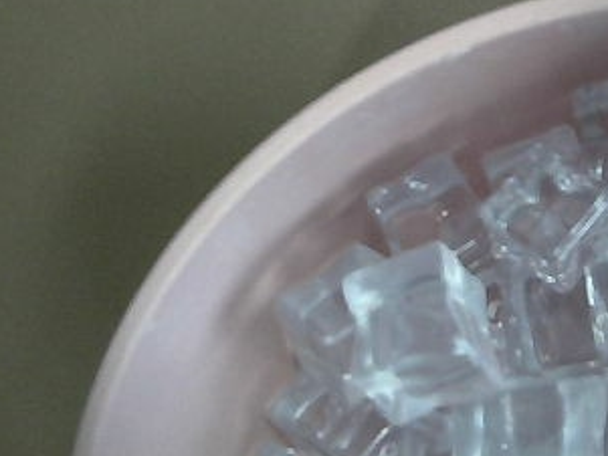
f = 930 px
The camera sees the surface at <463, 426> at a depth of 6.8 inches.
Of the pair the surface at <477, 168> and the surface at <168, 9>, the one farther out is the surface at <168, 9>.
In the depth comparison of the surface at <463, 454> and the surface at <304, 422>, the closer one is the surface at <463, 454>.
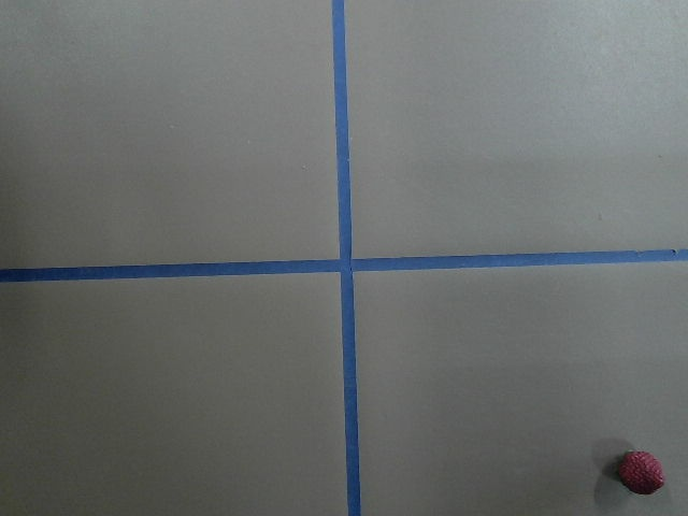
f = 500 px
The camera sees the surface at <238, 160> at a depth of 15.5 inches.
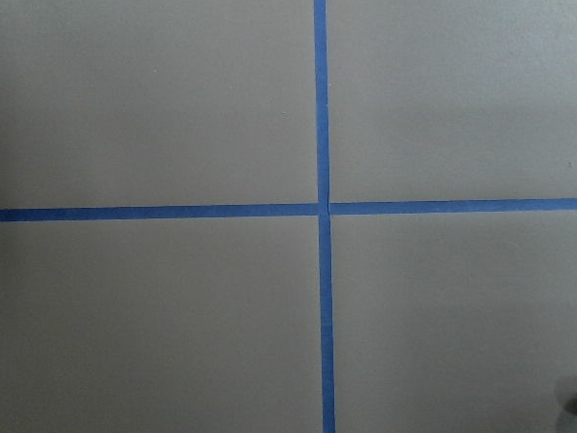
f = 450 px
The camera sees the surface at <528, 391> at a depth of 14.5 inches.
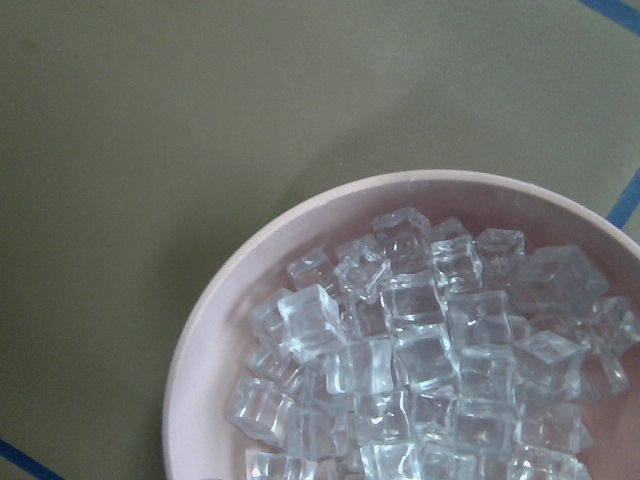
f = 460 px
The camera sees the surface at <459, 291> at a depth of 7.9 inches.
